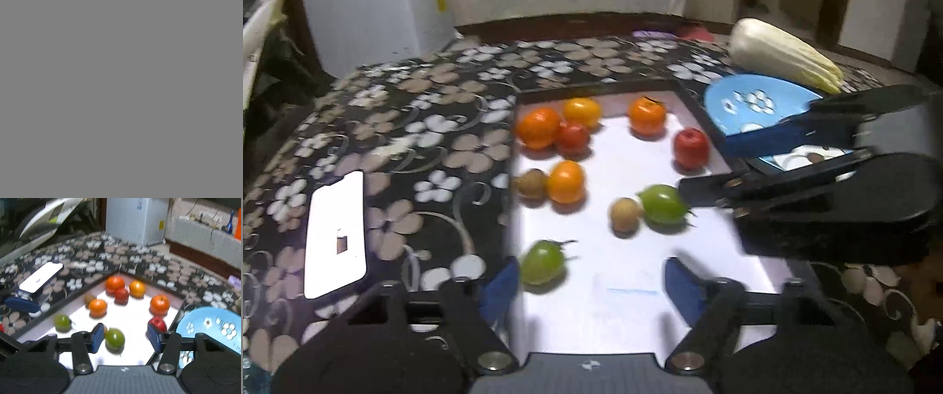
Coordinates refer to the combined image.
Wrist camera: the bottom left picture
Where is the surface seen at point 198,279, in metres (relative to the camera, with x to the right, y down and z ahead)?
(0.253, -0.053, 0.414)

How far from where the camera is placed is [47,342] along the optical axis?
7.8 centimetres

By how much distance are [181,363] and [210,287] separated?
0.31m

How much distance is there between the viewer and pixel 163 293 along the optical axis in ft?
0.98

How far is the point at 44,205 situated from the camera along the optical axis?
0.83 meters

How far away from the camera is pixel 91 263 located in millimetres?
455

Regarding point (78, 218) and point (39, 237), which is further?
point (78, 218)

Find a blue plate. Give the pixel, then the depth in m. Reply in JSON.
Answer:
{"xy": [225, 337], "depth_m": 0.226}

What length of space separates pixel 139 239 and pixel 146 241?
4.15 inches

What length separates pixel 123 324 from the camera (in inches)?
10.16

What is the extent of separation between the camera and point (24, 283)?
33.2 centimetres

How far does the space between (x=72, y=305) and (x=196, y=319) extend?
23.7 centimetres

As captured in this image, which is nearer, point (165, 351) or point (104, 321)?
point (165, 351)

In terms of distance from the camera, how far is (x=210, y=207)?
4.591ft

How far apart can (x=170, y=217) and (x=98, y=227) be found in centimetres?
121.0

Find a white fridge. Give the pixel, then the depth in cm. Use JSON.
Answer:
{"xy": [136, 213], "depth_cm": 165.0}

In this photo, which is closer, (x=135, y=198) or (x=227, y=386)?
(x=227, y=386)

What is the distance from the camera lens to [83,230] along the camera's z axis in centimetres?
134.9

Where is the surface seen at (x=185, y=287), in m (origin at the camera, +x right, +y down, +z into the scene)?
(0.181, -0.023, 0.369)
